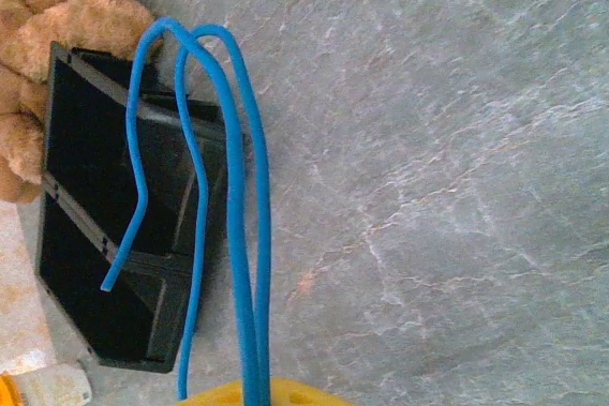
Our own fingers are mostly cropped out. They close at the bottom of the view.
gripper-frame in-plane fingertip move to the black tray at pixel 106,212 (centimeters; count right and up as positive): -13.9, -6.1
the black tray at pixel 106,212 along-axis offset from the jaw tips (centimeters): 25.9
